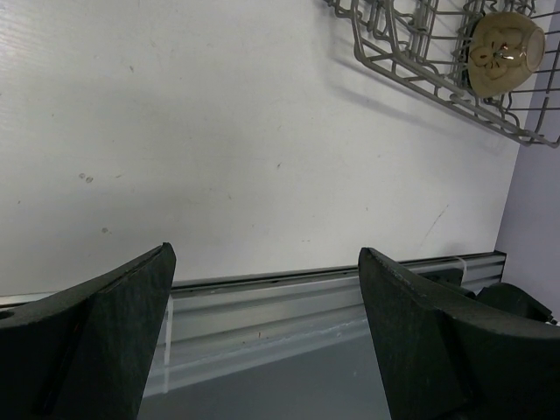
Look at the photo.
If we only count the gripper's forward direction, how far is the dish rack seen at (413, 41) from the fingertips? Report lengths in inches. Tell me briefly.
Around 12.9 inches to go.
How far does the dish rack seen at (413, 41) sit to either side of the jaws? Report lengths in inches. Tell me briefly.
Something like 6.3 inches right.
